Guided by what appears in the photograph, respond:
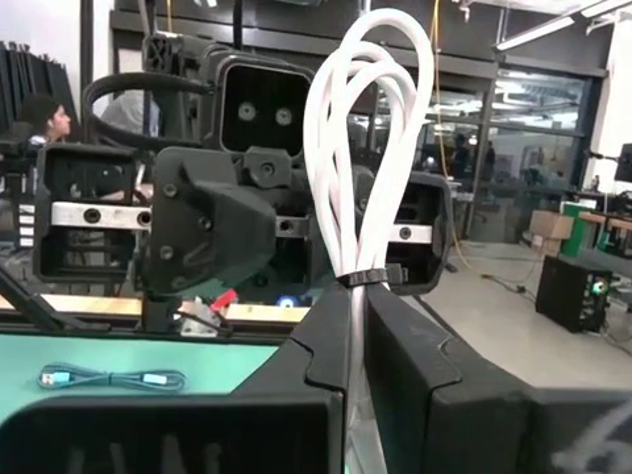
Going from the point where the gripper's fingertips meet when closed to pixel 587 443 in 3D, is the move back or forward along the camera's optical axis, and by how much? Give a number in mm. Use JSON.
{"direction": "back", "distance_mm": 74}

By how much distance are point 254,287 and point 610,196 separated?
13.045ft

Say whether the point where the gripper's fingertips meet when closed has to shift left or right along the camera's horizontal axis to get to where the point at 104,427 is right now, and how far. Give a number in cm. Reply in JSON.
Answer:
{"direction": "left", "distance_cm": 2.9}

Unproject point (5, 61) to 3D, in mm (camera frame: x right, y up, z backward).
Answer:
(-2702, 1533, -3727)

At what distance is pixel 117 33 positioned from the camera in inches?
157.93

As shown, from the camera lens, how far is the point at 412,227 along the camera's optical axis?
220mm

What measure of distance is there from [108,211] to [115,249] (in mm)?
19

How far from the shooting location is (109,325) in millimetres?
620

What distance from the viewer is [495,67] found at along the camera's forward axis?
464.7 cm

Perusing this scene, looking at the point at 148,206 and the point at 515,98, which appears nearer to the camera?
the point at 148,206

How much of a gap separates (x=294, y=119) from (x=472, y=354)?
176mm

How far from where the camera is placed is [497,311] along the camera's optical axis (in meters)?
3.35

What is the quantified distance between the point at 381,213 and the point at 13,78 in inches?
186.72

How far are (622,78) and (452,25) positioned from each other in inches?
78.31

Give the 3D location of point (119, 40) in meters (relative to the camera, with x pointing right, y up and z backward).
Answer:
(-1.852, 1.855, -4.021)

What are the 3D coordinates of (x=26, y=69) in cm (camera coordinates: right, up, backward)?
(-255.1, 148.3, -377.5)

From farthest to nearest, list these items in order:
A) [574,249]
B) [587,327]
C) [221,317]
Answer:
1. [574,249]
2. [587,327]
3. [221,317]

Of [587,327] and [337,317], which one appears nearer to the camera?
[337,317]

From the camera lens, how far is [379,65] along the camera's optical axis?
0.336 ft

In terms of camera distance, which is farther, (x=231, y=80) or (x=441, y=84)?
(x=441, y=84)

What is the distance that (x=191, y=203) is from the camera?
0.17m

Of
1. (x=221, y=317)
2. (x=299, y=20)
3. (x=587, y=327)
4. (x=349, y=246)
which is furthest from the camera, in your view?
(x=299, y=20)

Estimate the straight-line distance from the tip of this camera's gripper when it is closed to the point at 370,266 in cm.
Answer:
1.2

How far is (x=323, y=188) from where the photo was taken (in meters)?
0.10

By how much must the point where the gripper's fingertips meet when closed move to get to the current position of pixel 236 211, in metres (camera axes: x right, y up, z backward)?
(-0.037, 0.026, -0.027)

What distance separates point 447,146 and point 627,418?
16.674ft

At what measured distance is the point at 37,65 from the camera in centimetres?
381.1
